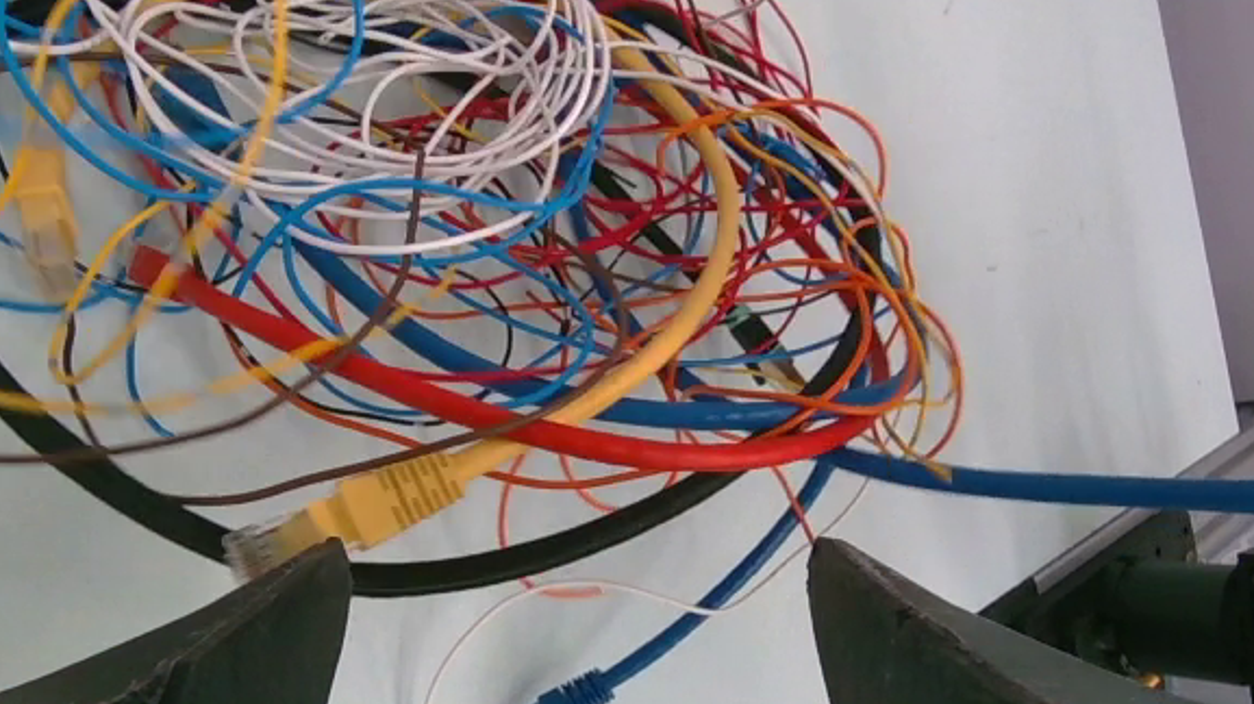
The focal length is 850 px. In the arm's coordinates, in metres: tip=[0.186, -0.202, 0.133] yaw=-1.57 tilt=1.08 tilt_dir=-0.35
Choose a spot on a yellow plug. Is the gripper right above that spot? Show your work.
Yellow plug: at (372, 507)
Going straight down, the gripper lands at: (377, 555)
Gap right in the image: about -0.027 m
Gap up in the image: about 0.010 m
Image right, in the arm's axes = (cos(yaw), sin(yaw)) = (cos(-1.57), sin(-1.57)) = (0.001, -1.000)
Image up, in the arm's axes = (-sin(yaw), cos(yaw)) = (1.000, 0.001)
Move = gap right * image right + gap up * image up = -0.027 * (0.001, -1.000) + 0.010 * (1.000, 0.001) = (0.010, 0.027) m
New position = tip + move = (0.186, -0.202) + (0.010, 0.027) = (0.196, -0.175) m
Length of the move = sqrt(0.010^2 + 0.027^2) = 0.029 m
Lined up (within 0.02 m)? 0.029 >= 0.02, so no
